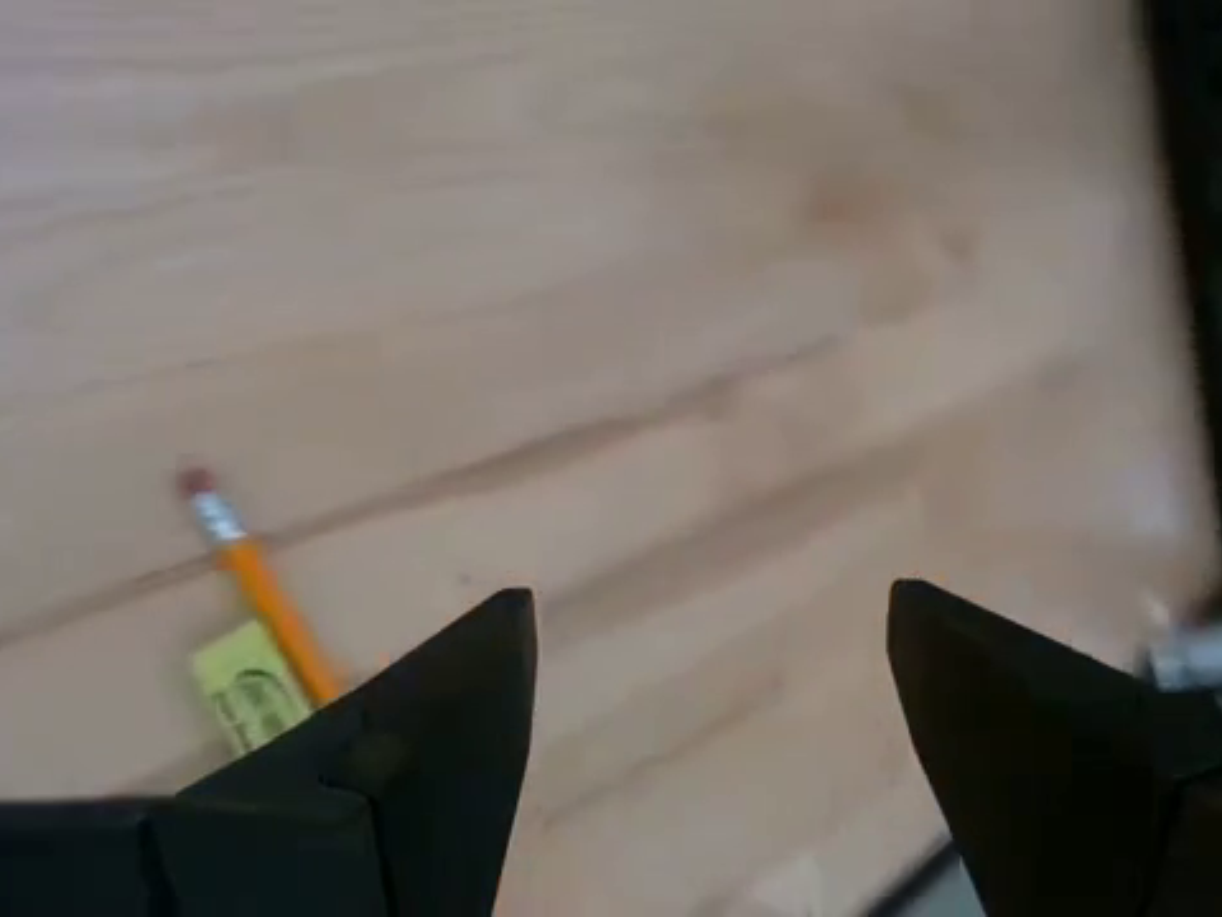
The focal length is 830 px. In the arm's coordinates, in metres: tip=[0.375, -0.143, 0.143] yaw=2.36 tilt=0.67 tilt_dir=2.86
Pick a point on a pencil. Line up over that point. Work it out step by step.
Pencil: at (263, 592)
Where the gripper would land: (365, 516)
Error right in the image ≈ -0.028 m
Error up in the image ≈ -0.018 m
Image right, in the arm's axes = (cos(yaw), sin(yaw)) = (cos(2.36), sin(2.36)) = (-0.710, 0.704)
Image up, in the arm's axes = (-sin(yaw), cos(yaw)) = (-0.704, -0.710)
Move = error right * image right + error up * image up = -0.028 * (-0.710, 0.704) + (-0.018) * (-0.704, -0.710) = (0.033, -0.007) m
Target = tip + move = (0.375, -0.143) + (0.033, -0.007) = (0.408, -0.150) m
Length of the move = sqrt(0.033^2 + (-0.007)^2) = 0.034 m
Already lined up (within 0.02 m)? 0.034 >= 0.02, so no
